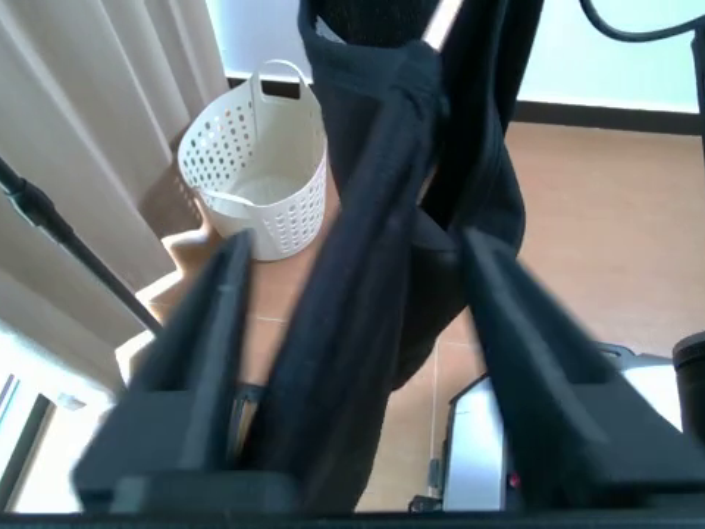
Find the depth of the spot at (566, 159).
~1493 mm.
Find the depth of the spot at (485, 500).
~864 mm.
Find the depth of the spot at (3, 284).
~753 mm.
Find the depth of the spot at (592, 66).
~1399 mm.
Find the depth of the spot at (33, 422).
~1158 mm.
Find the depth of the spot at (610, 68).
~1395 mm.
